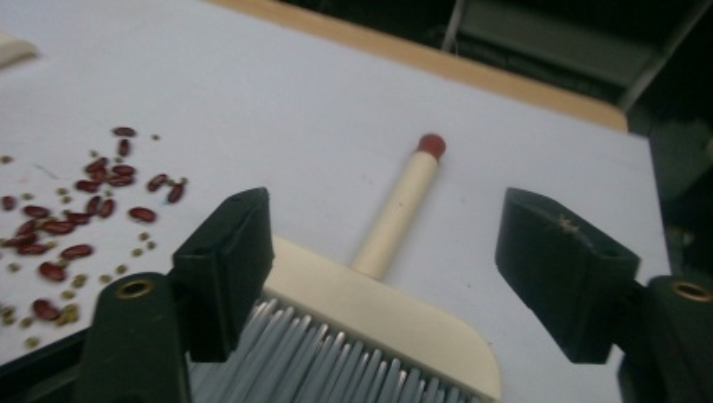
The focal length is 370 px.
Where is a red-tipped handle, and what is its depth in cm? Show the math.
Pixel: (402, 202)
Edge pixels: (388, 198), (416, 212)
Span in the image = √((416 − 388)² + (212 − 198)²) = 31 px
Physical span ≈ 2.2 cm
Depth = focal length × physical span ÷ span in the image = 370 × 2.2 ÷ 31 = 26.3 cm
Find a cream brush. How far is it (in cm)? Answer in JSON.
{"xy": [379, 306], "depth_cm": 18.5}
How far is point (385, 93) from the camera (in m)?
0.358
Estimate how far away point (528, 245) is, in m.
0.084
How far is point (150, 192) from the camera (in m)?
0.244
